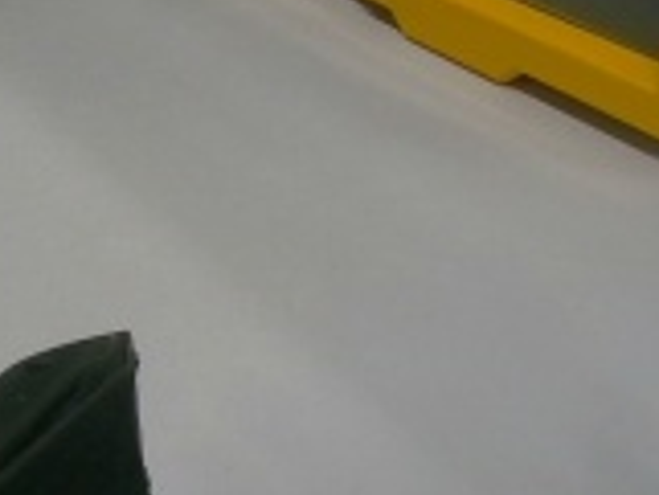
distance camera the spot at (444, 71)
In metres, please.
0.326 metres
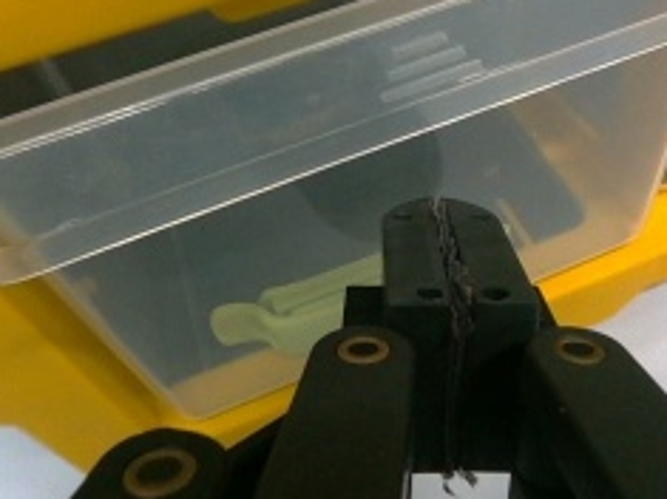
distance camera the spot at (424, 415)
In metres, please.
0.082 metres
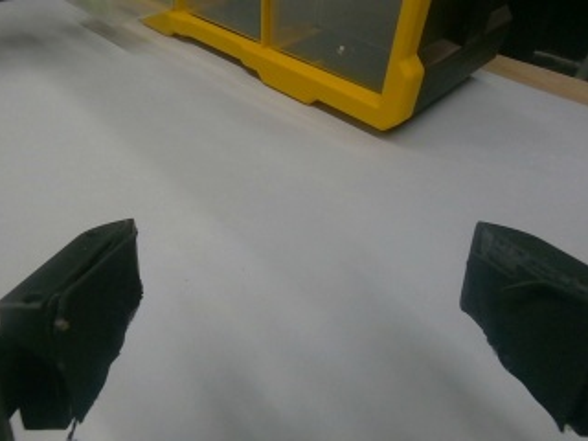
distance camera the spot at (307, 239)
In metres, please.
0.215 metres
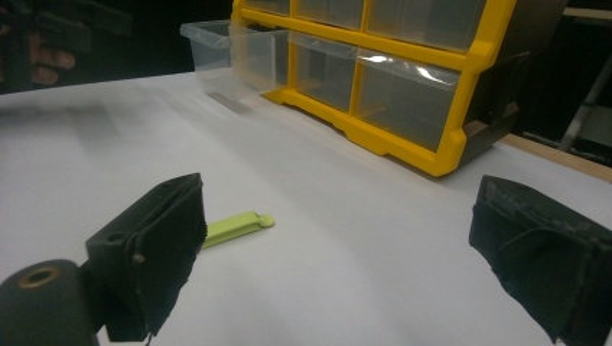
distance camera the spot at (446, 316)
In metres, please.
0.189 metres
